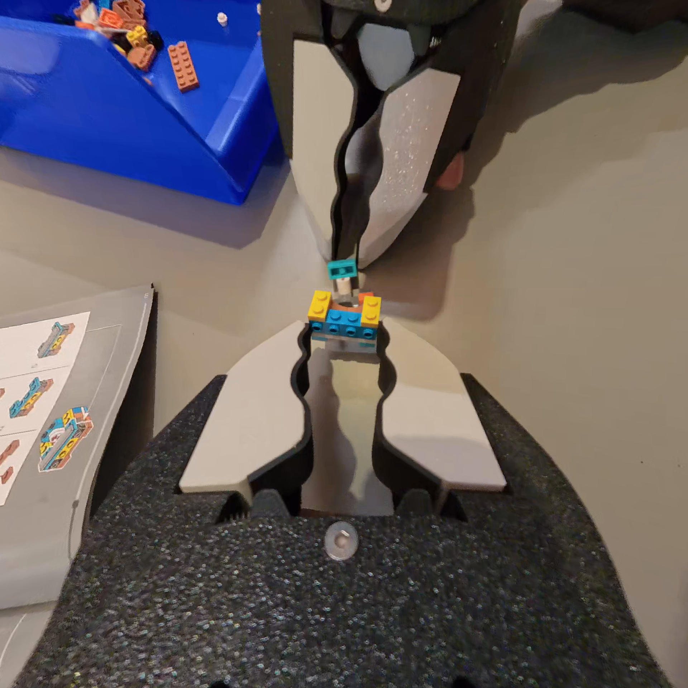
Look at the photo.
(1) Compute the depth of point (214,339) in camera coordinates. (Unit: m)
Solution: 0.181 m.
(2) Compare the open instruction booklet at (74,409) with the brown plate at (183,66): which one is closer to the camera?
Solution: The open instruction booklet.
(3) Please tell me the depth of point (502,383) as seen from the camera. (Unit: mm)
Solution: 153 mm.
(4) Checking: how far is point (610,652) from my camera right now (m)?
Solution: 0.041 m.
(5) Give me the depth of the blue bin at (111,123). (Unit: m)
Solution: 0.150 m.
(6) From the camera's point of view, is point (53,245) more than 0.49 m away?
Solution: No.
